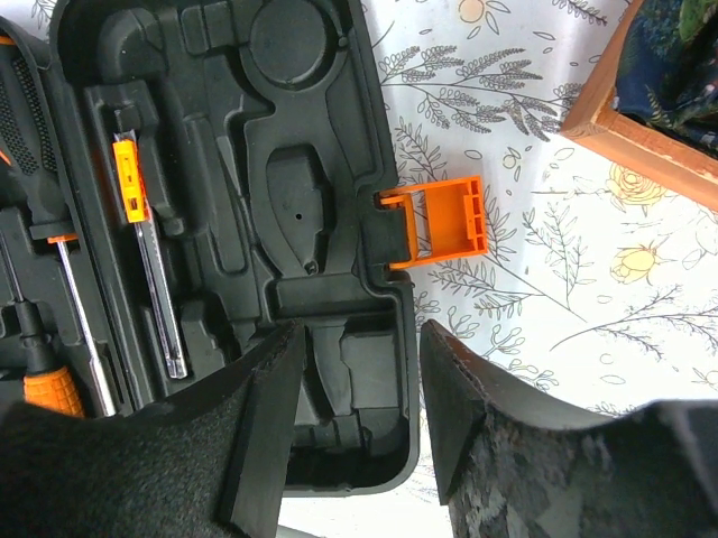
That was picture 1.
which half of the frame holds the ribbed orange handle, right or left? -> left
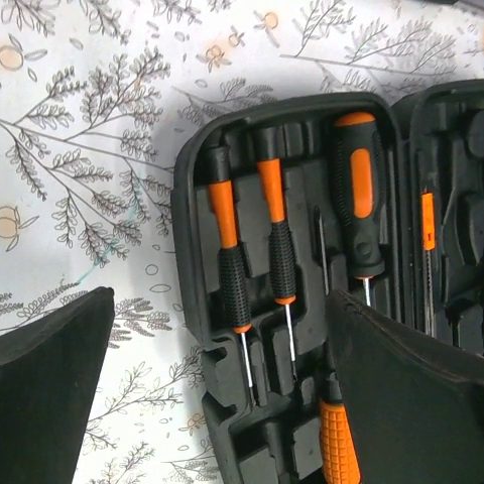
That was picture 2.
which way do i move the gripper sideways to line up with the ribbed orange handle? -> right
